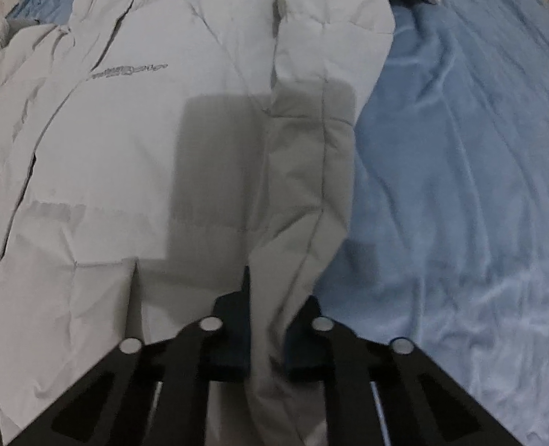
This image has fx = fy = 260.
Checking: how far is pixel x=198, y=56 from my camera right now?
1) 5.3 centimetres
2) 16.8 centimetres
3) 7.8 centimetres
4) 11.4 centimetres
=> 2) 16.8 centimetres
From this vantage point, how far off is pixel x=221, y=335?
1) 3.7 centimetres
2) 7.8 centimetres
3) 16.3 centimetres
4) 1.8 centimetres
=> 2) 7.8 centimetres
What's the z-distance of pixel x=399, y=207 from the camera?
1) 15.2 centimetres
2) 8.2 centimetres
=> 1) 15.2 centimetres
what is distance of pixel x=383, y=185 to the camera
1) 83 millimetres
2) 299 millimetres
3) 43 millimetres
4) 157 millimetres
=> 4) 157 millimetres
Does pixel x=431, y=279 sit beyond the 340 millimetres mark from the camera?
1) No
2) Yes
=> 1) No
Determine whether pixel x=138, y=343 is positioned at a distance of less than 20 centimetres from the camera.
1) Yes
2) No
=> 1) Yes
